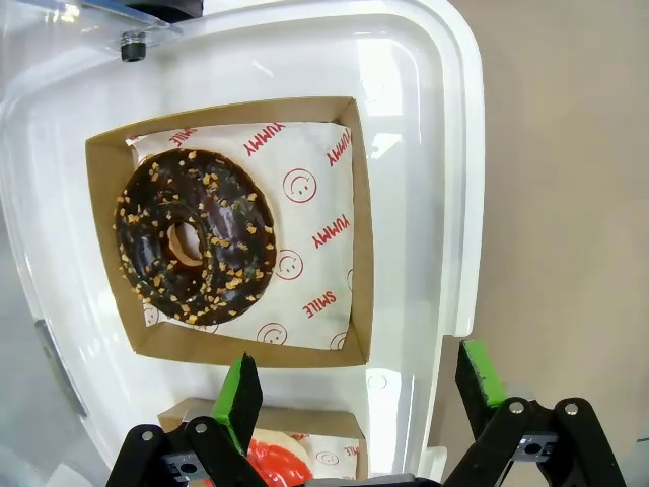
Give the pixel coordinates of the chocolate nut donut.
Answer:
(195, 238)

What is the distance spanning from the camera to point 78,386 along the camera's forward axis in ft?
0.80

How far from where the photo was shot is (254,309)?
210 millimetres

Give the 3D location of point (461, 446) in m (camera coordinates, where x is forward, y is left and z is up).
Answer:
(0.248, -0.109, -0.157)

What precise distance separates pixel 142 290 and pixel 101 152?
0.08 metres

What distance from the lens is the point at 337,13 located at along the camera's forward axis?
143 mm

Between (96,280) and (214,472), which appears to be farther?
(96,280)

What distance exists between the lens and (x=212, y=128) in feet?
0.56

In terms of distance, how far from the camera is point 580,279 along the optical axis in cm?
19.6

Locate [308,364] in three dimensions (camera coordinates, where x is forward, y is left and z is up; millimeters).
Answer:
(189, 8, -62)

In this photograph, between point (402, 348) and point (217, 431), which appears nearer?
point (217, 431)

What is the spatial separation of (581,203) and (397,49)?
0.14m

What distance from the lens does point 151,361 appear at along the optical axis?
0.24 m

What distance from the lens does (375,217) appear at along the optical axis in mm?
188

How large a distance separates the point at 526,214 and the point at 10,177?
1.113ft

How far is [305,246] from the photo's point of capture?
197 millimetres

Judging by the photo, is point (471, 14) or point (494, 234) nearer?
point (471, 14)

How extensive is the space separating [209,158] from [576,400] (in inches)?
6.97
